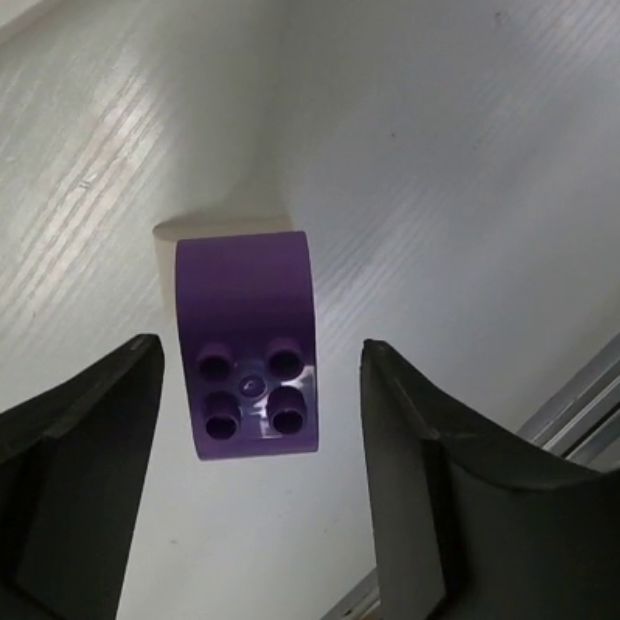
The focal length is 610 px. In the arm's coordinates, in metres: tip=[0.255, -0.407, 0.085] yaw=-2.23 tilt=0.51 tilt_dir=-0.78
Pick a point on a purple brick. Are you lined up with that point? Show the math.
Purple brick: at (241, 286)
Spot straight below the gripper: (253, 351)
Gap right in the image: about -0.003 m
Gap up in the image: about 0.018 m
Image right, in the arm's axes = (cos(yaw), sin(yaw)) = (cos(-2.23), sin(-2.23)) = (-0.612, -0.790)
Image up, in the arm's axes = (-sin(yaw), cos(yaw)) = (0.790, -0.612)
Move = gap right * image right + gap up * image up = -0.003 * (-0.612, -0.790) + 0.018 * (0.790, -0.612) = (0.016, -0.009) m
New position = tip + move = (0.255, -0.407) + (0.016, -0.009) = (0.271, -0.416) m
Length of the move = sqrt(0.016^2 + (-0.009)^2) = 0.018 m
Lined up (within 0.02 m)? 0.018 < 0.02, so yes
